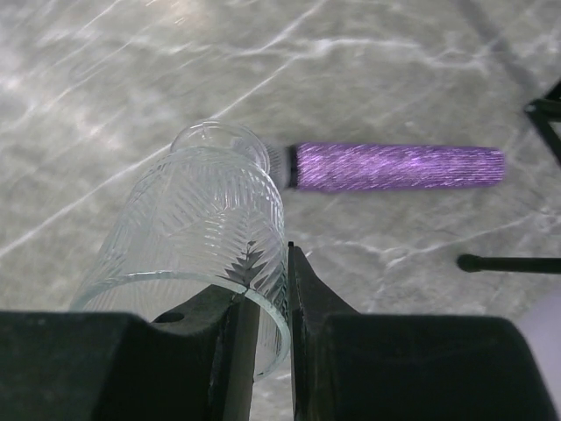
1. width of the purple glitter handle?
3.6 cm
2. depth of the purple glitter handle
27.1 cm
